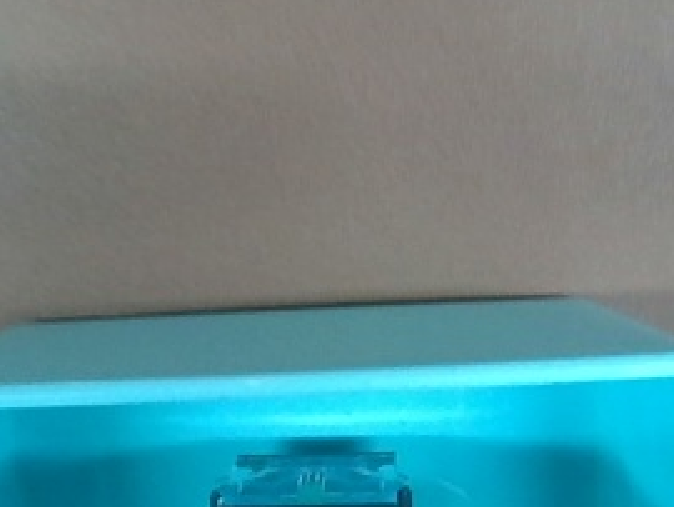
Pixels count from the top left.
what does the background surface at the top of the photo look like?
it's a plain brownish-beige surface with a slightly grainy look.
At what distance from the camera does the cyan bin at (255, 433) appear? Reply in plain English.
The depth is 8.2 inches.
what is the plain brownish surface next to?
it's next to the pale edge of a bright blue-green, bin-like object.
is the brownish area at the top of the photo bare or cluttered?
bare
